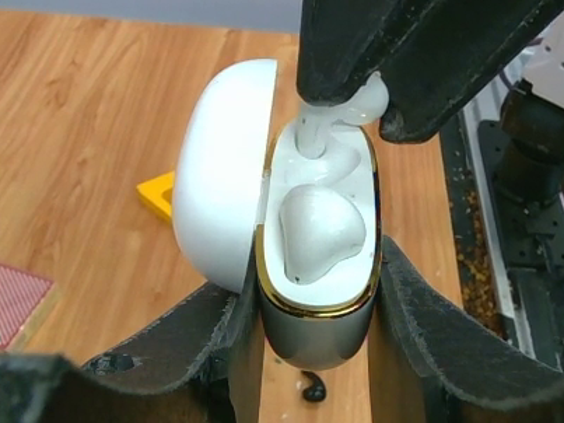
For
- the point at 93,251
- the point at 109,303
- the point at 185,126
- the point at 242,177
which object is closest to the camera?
the point at 242,177

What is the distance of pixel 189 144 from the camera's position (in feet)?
0.343

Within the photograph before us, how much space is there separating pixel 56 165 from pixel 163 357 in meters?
0.581

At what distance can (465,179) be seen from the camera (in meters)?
0.631

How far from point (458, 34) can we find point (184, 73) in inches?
25.06

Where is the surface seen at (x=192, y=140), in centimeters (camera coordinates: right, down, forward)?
(-1.5, -1.2, 10.4)

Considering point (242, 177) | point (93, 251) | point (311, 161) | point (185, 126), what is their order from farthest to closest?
1. point (185, 126)
2. point (93, 251)
3. point (311, 161)
4. point (242, 177)

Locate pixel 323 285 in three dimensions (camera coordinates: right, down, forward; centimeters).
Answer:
(0.7, 1.2, 10.4)

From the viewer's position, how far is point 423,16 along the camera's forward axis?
0.101 meters

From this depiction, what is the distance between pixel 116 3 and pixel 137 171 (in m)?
0.345

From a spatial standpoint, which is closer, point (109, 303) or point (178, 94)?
point (109, 303)

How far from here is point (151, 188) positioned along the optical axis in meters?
0.581

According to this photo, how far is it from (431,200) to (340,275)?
516mm

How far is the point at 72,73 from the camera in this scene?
2.340 feet

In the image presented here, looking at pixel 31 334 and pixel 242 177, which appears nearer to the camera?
pixel 242 177

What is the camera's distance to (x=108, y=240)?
1.834 ft

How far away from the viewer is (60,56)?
0.734 meters

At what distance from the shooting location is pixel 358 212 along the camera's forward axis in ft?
0.370

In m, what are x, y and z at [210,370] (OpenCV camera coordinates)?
(-0.008, 0.019, 0.075)

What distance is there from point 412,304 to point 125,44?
727 mm

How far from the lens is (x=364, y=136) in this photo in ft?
0.405

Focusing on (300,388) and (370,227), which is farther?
(300,388)

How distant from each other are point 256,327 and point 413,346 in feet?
0.122
